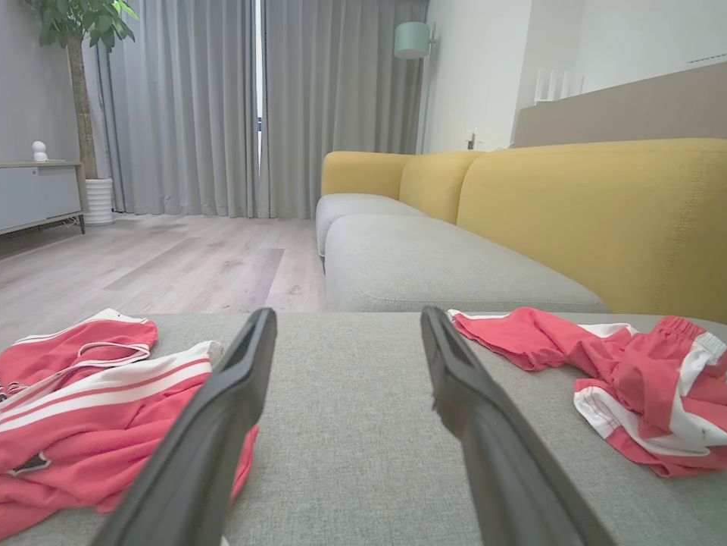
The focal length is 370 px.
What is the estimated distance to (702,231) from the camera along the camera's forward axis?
0.719 meters

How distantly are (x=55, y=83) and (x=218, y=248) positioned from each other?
76.91 inches

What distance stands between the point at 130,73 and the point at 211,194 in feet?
4.192

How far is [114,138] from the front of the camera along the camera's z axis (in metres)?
3.417

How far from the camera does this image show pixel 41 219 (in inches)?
84.27

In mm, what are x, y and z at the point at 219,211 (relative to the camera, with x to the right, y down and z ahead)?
(-1460, -620, 3725)

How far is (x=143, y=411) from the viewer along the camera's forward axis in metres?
0.247

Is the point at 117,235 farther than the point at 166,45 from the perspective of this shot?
No

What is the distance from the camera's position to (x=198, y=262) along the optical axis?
6.806 feet

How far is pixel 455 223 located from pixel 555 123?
0.595 m

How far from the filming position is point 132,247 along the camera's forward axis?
2309mm

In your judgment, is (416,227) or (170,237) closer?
(416,227)

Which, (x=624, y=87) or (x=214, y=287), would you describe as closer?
(x=624, y=87)

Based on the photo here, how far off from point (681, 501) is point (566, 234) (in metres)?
0.888

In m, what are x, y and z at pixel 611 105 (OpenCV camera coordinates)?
(0.862, -0.581, 1.321)

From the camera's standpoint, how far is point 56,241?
2.316 meters

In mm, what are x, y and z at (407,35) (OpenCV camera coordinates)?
(358, -1927, 3068)

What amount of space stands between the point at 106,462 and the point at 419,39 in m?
3.560

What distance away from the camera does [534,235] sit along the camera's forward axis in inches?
46.15

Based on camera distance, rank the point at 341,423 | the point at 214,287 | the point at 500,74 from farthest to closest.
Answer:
the point at 500,74, the point at 214,287, the point at 341,423

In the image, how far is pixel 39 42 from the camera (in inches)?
99.13

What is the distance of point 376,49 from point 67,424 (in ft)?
13.208

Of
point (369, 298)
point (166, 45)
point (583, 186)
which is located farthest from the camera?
point (166, 45)
